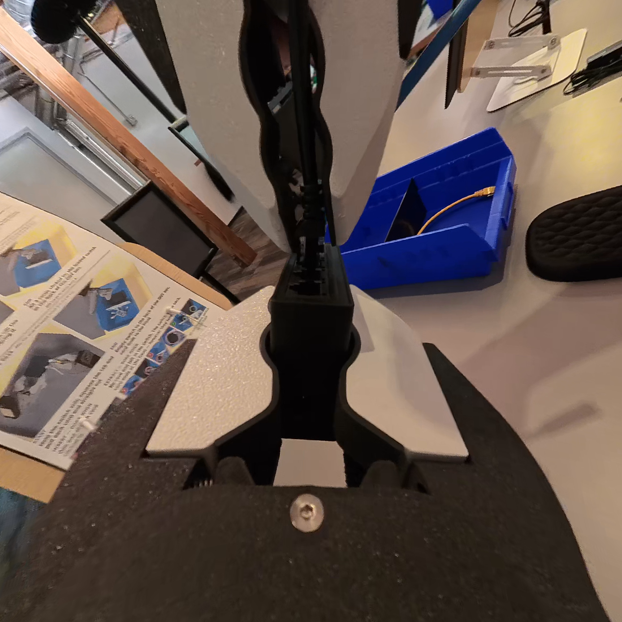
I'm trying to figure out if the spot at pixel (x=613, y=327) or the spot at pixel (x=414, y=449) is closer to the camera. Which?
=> the spot at pixel (x=414, y=449)
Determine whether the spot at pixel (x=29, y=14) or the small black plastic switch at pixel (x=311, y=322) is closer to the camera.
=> the small black plastic switch at pixel (x=311, y=322)
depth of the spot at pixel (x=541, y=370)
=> about 28.9 cm
